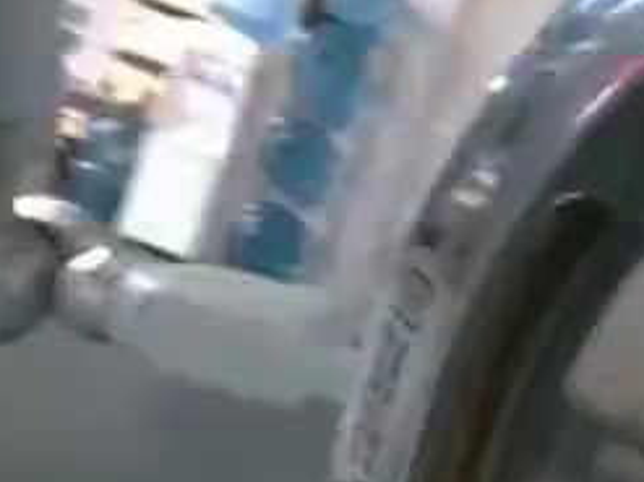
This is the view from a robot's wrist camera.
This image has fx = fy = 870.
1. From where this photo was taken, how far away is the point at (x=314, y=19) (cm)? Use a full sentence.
From the viewpoint of this photo, the point at (x=314, y=19) is 243.0 cm away.
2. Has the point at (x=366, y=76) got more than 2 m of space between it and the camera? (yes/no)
yes
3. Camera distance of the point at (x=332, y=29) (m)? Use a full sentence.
In this image, the depth of the point at (x=332, y=29) is roughly 2.419 m.
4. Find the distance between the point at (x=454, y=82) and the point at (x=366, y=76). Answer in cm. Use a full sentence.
The vector from the point at (x=454, y=82) to the point at (x=366, y=76) has a length of 24.4 cm.
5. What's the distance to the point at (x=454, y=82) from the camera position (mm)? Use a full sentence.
Along the camera's viewing axis, the point at (x=454, y=82) is 2440 mm out.
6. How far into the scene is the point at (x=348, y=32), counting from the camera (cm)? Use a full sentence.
The camera is separated from the point at (x=348, y=32) by 242.0 cm.
